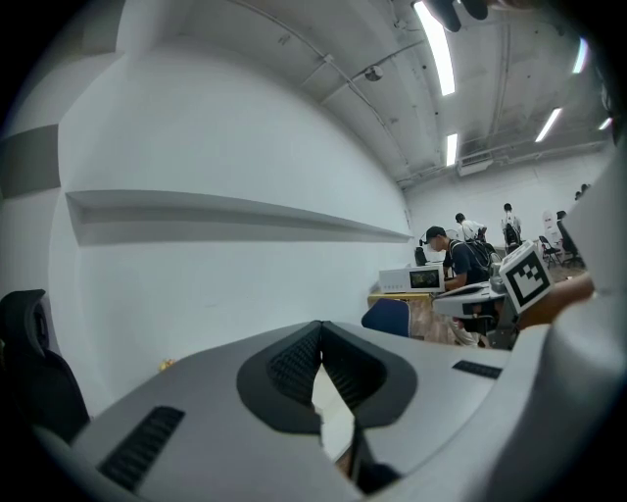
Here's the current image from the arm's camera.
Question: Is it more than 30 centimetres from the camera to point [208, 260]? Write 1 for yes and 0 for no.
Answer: 1

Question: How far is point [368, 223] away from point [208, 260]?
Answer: Roughly 139.0 centimetres

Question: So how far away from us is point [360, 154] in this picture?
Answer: Roughly 179.9 centimetres

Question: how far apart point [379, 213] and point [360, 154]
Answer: Roughly 88.1 centimetres

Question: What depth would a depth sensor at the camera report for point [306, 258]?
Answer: Roughly 98.5 centimetres

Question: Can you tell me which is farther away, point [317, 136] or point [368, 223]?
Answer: Point [368, 223]

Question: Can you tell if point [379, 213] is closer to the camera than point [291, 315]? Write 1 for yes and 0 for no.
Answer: 0

